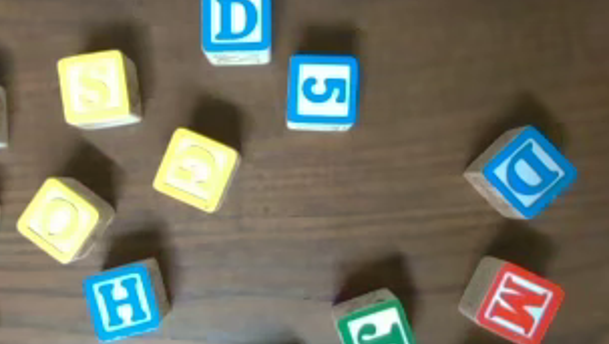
The scene depth at point (141, 184) is 32.0 cm.
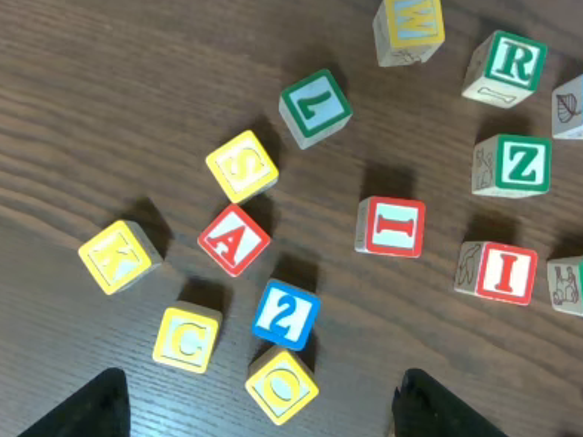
The scene depth at point (43, 203) is 28.0 cm.
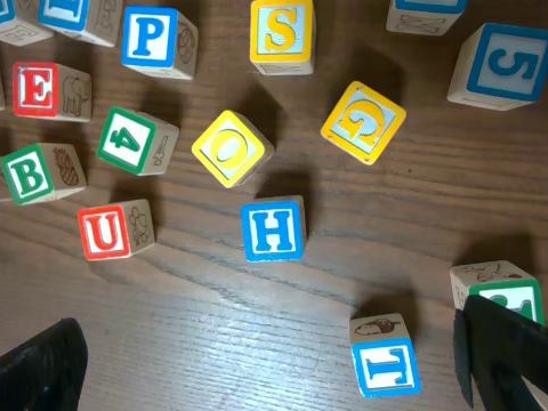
The scene depth at point (327, 287) is 22.1 cm.
